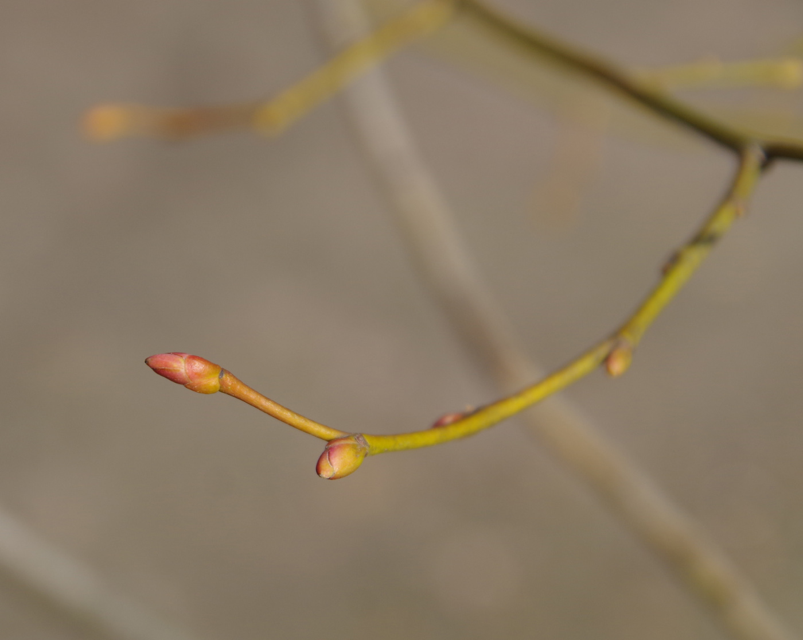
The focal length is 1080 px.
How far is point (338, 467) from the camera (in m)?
0.10
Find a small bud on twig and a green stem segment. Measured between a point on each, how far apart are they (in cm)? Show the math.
Small bud on twig: pixel (188, 371), depth ≈ 10.6 cm
Green stem segment: pixel (565, 374), depth ≈ 11.5 cm
Gap across the image ≈ 3.8 cm
Depth gap = 11.5 − 10.6 = 0.9 cm
Total distance = √(gap across the image² + depth gap²) = √(3.8² + 0.9²) = 3.9 cm
